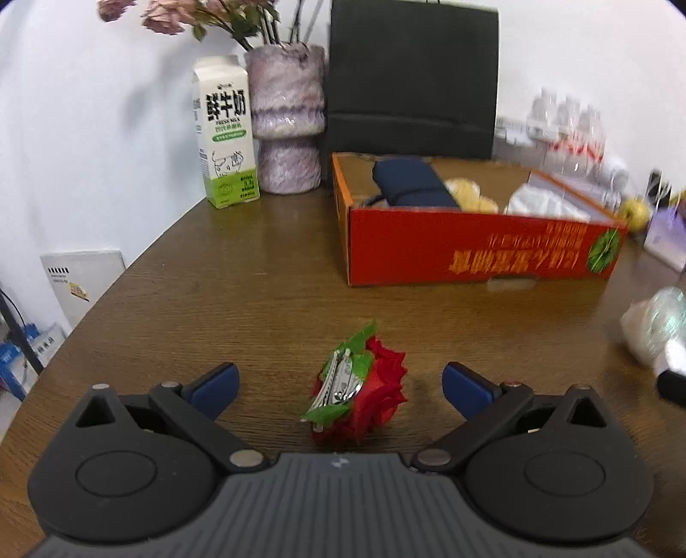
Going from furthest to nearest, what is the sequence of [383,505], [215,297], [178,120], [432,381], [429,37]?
[178,120], [429,37], [215,297], [432,381], [383,505]

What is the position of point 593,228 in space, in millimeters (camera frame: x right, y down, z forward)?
(257, -59, 247)

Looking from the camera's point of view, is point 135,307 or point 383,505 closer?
point 383,505

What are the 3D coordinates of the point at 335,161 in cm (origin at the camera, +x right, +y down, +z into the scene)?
(-0.7, -15.3, 37.2)

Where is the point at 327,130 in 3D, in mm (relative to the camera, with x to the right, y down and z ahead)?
(-21, -234, 443)

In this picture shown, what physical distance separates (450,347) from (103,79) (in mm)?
828

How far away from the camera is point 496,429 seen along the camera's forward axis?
68 millimetres

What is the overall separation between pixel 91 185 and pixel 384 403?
0.850 m

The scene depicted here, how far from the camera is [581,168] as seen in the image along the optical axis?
18.70 inches

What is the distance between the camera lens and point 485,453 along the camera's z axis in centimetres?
5.7

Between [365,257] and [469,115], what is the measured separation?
1.073 feet

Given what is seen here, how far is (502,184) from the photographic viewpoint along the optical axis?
0.449 meters

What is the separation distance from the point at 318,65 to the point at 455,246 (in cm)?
34.8

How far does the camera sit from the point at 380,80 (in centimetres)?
39.3

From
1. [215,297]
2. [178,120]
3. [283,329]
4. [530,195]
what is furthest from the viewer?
[178,120]

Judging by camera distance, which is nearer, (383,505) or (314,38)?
(383,505)

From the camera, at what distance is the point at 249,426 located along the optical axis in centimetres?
16.1

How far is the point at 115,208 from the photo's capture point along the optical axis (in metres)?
0.630

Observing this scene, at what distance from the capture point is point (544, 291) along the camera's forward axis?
0.266 metres

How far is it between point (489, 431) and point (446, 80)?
475 millimetres

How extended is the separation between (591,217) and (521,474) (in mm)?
410

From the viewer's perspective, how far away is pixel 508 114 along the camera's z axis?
1.607 ft

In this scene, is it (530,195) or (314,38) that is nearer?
(530,195)
